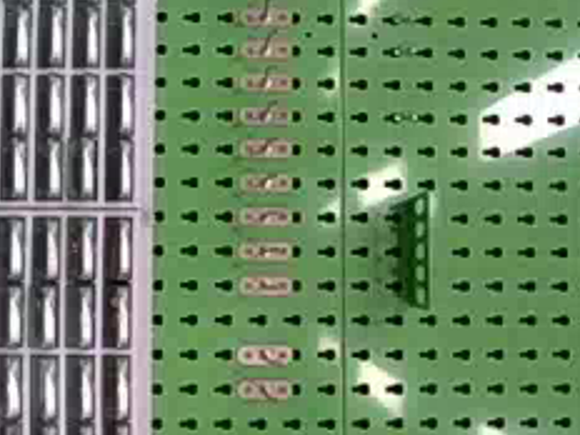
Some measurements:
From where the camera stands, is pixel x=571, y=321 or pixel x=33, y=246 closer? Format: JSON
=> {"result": "pixel x=33, y=246"}
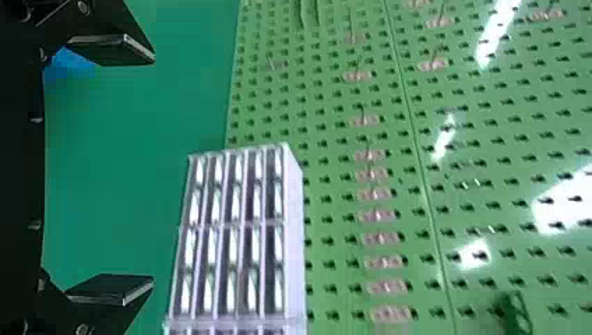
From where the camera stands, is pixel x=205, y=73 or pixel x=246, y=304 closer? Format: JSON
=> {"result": "pixel x=246, y=304"}
